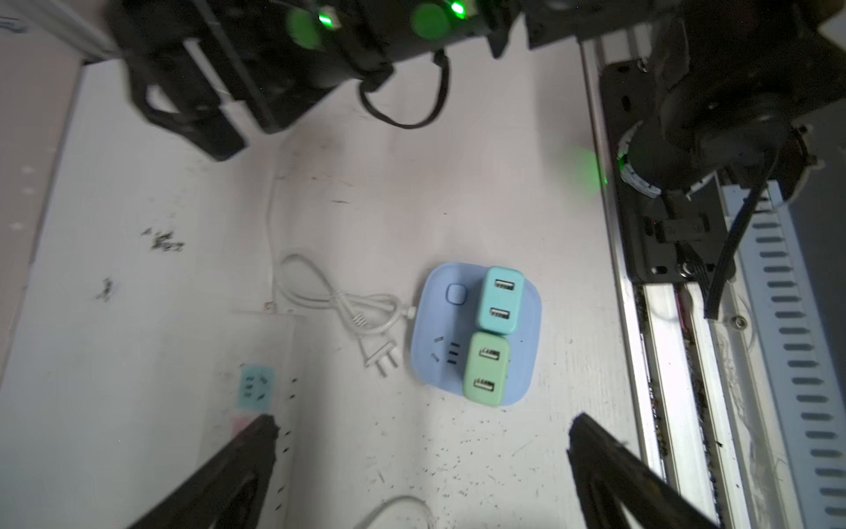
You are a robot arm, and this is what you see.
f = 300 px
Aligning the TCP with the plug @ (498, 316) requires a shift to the right.
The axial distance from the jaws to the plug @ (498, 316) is 0.095 m.
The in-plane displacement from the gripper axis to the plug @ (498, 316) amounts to 0.052 m to the right and 0.031 m down.
